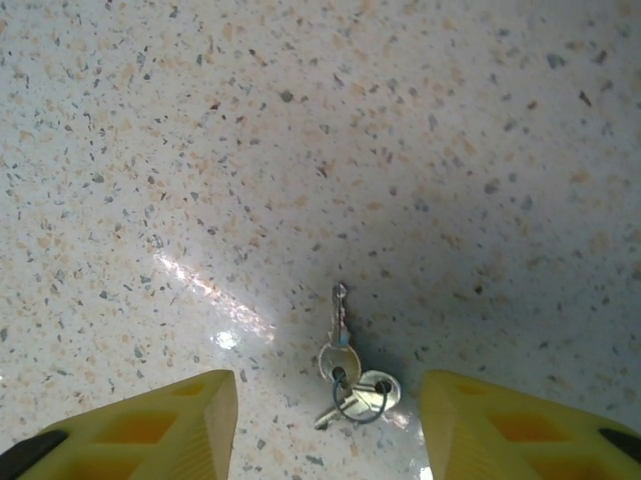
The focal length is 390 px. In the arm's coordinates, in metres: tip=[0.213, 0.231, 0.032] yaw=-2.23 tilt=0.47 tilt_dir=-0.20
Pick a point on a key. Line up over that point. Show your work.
Key: at (364, 400)
Going straight down, the gripper lands at: (342, 361)
Offset right in the picture ~ 0.006 m
Offset up in the picture ~ -0.013 m
Picture right, in the arm's axes = (cos(yaw), sin(yaw)) = (cos(-2.23), sin(-2.23)) = (-0.612, -0.790)
Picture up, in the arm's axes = (-sin(yaw), cos(yaw)) = (0.790, -0.612)
Move = offset right * picture right + offset up * picture up = 0.006 * (-0.612, -0.790) + (-0.013) * (0.790, -0.612) = (-0.014, 0.003) m
New position = tip + move = (0.213, 0.231) + (-0.014, 0.003) = (0.199, 0.234) m
Length of the move = sqrt((-0.014)**2 + 0.003**2) = 0.014 m
Already lined up (within 0.02 m)? 0.014 < 0.02, so yes
